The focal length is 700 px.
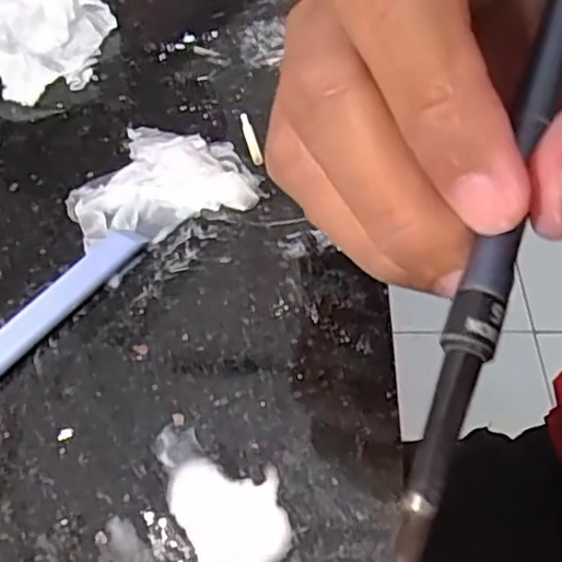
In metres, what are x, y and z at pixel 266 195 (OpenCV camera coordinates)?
(-0.004, -0.025, 0.200)

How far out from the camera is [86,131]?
0.230 m

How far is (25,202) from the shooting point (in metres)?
0.205

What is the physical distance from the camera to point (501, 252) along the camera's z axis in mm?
115

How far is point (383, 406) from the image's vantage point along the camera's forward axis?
0.489 ft

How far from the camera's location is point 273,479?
0.140 m

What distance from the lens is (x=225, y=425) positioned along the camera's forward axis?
149mm

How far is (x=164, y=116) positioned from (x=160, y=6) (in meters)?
0.089

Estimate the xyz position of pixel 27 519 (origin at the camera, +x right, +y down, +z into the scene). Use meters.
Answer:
(-0.048, 0.045, 0.138)

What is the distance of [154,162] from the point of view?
21.3 centimetres

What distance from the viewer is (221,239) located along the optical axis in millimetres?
189

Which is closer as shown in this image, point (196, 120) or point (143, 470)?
point (143, 470)

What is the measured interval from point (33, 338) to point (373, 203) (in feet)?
0.299

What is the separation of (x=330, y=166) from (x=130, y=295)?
7.5 cm

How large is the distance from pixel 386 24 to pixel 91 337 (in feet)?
0.334

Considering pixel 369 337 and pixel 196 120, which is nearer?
pixel 369 337

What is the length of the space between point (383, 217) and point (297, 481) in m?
0.055

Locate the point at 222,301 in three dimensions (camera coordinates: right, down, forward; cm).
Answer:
(-1.4, 0.5, 17.4)

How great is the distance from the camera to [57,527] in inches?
5.38

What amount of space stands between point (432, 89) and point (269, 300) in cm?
7.9
